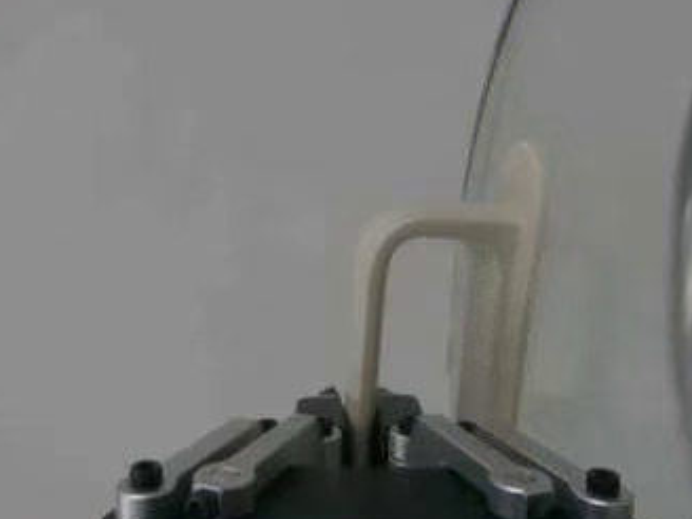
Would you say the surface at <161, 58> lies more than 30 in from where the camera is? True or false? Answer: false
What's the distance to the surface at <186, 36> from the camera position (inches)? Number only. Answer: 18.4
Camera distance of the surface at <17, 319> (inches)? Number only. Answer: 20.3
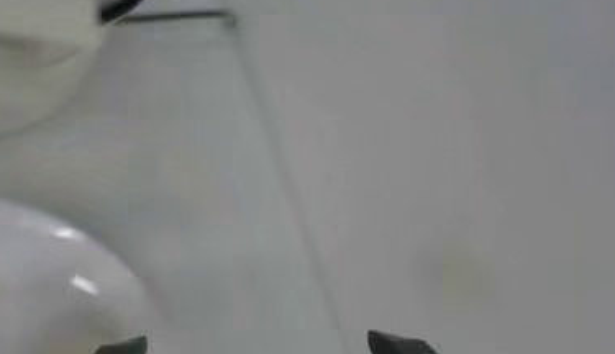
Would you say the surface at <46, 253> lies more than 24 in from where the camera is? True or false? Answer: false
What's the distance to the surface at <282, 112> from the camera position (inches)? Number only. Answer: 24.3
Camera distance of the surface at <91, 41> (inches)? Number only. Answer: 10.5
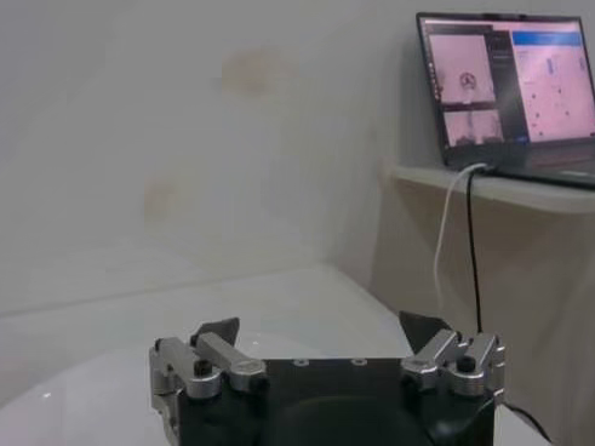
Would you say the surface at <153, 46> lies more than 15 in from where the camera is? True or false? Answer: true
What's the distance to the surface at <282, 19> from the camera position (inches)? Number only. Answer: 24.5
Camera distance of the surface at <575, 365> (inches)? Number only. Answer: 35.1
